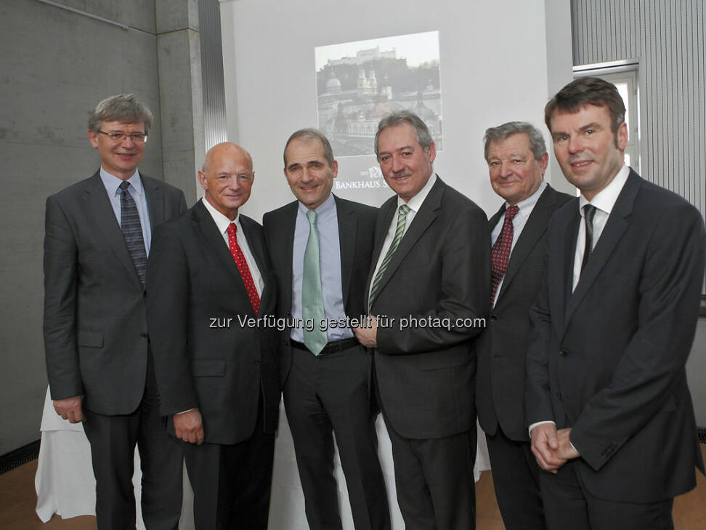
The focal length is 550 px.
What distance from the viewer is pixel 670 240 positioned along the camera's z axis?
4.66 feet

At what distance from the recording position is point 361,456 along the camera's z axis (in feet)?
7.50

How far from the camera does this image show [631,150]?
14.7 feet

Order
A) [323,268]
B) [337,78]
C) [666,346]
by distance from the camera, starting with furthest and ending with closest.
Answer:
[337,78] → [323,268] → [666,346]

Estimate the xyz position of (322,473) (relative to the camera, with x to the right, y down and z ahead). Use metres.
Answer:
(-0.13, 0.91, 2.39)

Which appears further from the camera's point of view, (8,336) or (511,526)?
(8,336)

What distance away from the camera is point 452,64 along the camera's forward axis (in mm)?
3854

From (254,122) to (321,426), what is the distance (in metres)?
2.85

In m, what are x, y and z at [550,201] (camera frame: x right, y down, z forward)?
(0.75, -0.24, 2.07)

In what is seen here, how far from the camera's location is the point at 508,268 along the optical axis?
2002 millimetres

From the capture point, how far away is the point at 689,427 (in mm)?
1476

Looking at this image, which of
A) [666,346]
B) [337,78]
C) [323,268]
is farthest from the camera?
[337,78]

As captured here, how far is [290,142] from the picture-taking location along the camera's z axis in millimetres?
2395

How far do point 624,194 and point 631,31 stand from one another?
140 inches

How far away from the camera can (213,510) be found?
7.14 ft

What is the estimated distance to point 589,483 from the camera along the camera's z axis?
1.52 metres

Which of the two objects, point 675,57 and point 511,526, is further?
point 675,57

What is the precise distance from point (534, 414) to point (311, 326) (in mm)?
957

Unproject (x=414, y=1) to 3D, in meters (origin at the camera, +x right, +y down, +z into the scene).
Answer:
(0.44, -1.89, 3.92)

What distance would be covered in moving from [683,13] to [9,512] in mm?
5898

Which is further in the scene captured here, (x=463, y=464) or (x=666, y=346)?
(x=463, y=464)

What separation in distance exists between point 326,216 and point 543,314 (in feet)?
3.44

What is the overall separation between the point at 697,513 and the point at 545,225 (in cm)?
234
